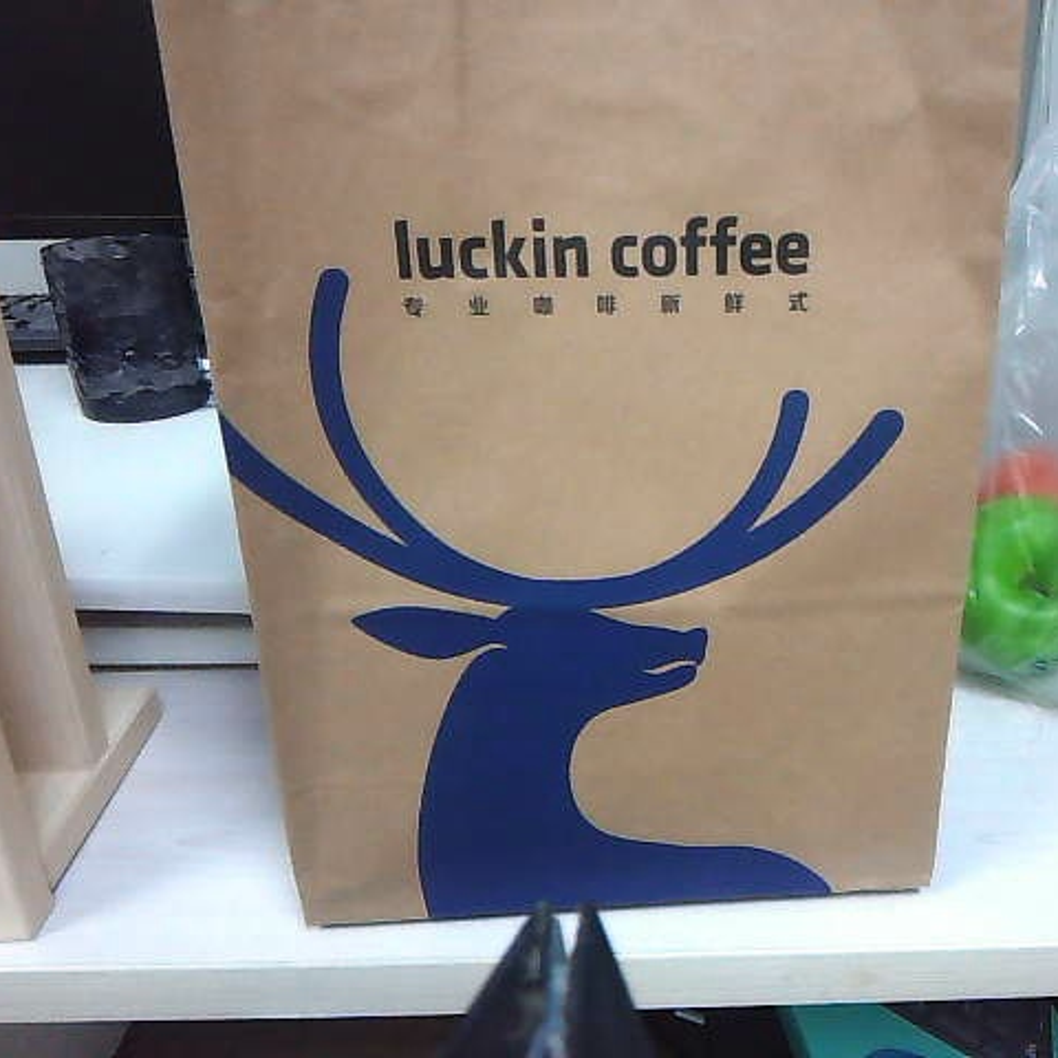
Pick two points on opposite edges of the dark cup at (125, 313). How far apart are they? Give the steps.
Physical size ≈ 10.8 cm
Edges: (109, 236), (149, 419)
Size in pixels = √((149 − 109)² + (419 − 236)²) = 187 px
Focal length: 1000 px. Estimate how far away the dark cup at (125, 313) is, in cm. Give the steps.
Distance from the camera = focal length × physical size ÷ size in pixels = 1000 × 10.8 ÷ 187 = 57.8 cm
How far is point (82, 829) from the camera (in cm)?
37.0
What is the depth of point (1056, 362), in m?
0.43
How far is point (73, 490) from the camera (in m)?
0.52
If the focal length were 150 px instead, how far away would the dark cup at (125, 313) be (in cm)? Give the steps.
Distance from the camera = focal length × physical size ÷ size in pixels = 150 × 10.8 ÷ 187 = 8.7 cm
